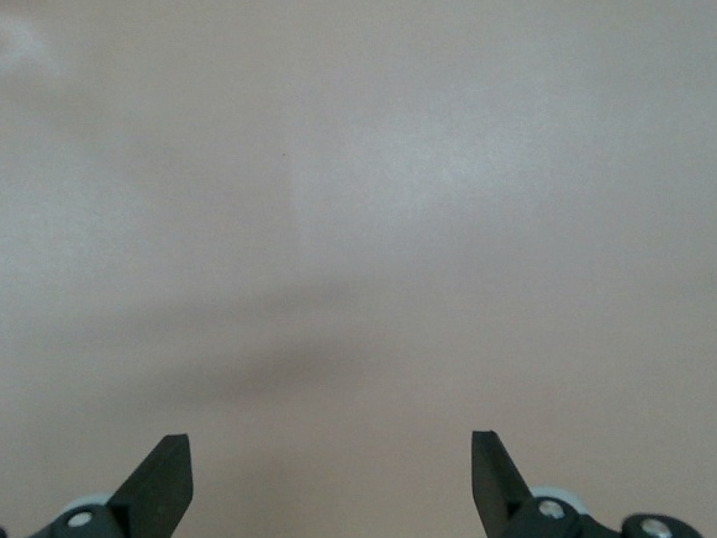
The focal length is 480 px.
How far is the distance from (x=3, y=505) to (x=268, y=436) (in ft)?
1.26

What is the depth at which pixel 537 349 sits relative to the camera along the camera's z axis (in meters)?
0.63

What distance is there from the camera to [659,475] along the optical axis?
2.079 feet

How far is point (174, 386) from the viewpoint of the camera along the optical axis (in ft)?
2.13

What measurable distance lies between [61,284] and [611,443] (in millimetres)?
769

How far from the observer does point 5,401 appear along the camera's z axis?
25.76 inches

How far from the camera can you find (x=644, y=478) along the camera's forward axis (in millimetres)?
634

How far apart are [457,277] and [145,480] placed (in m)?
0.54

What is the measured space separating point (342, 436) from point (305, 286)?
209mm

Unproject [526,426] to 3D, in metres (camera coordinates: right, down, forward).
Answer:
(0.224, 0.210, 0.634)

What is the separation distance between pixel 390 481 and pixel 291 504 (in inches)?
5.40

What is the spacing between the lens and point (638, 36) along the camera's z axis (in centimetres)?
59.5

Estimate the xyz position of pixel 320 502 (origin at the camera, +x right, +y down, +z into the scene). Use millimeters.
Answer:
(-52, 319, 651)

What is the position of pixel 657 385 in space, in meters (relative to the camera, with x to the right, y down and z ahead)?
(0.397, 0.155, 0.627)

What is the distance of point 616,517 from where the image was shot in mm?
637

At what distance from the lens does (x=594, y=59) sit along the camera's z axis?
0.60 m

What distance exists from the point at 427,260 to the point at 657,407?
1.198 feet

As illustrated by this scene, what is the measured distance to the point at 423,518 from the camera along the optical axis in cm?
64.6
